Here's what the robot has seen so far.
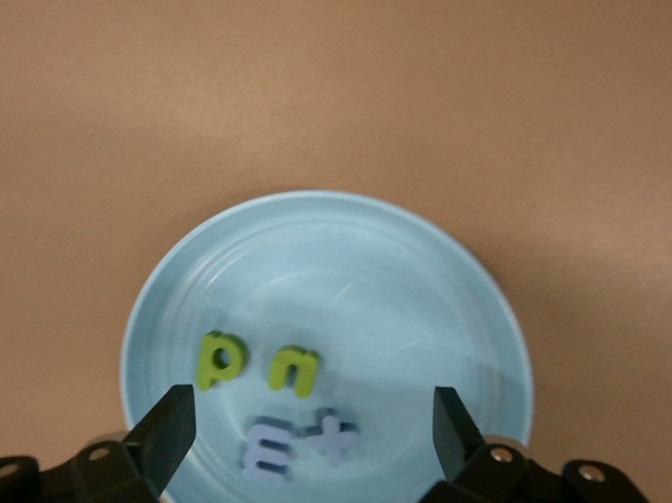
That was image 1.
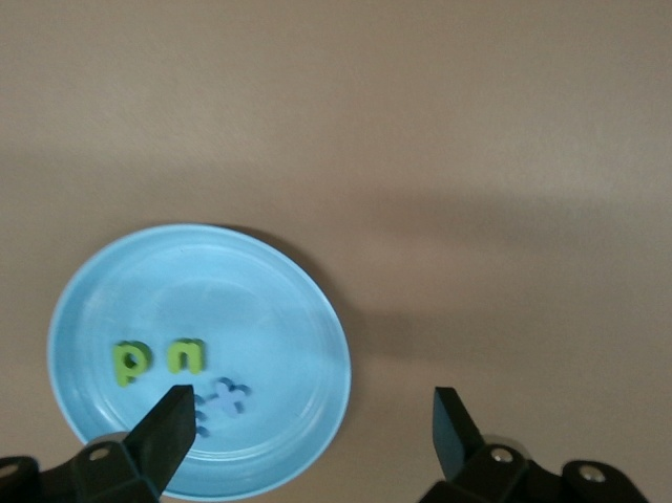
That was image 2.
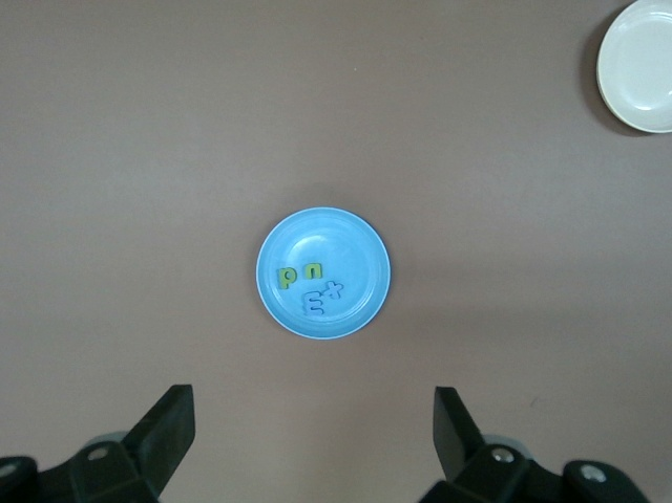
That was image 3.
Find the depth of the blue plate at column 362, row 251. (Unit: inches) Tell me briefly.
Somewhere near 24.7 in.
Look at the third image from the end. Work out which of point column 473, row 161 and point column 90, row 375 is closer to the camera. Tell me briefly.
Point column 473, row 161 sits closer.
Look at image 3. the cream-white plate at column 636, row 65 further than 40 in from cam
no
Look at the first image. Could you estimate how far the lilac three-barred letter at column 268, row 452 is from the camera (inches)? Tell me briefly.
Around 8.7 in.
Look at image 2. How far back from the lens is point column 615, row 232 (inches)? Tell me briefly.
It's roughly 10.9 in from the lens.
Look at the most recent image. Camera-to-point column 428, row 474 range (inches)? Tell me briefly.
26.3 in or so.
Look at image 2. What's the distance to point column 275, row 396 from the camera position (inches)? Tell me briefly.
Roughly 11.6 in from the viewpoint.
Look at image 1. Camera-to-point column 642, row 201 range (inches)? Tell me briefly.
Maybe 7.7 in.
